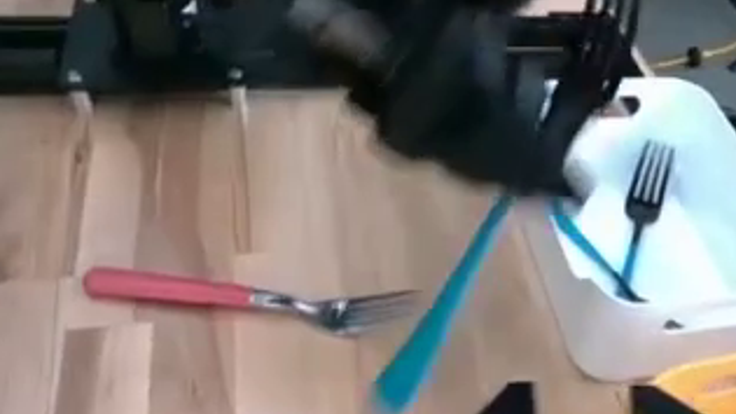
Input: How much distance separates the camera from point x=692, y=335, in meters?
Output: 0.395
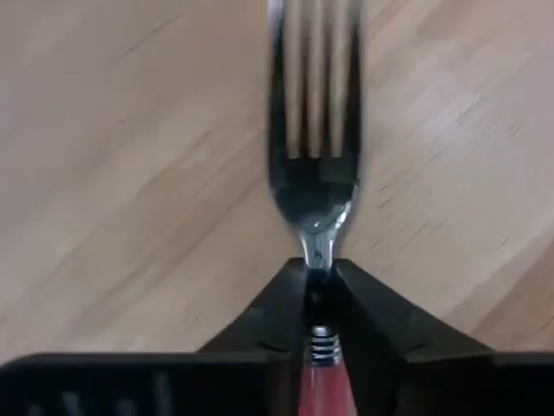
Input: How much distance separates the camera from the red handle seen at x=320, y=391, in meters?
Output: 0.098
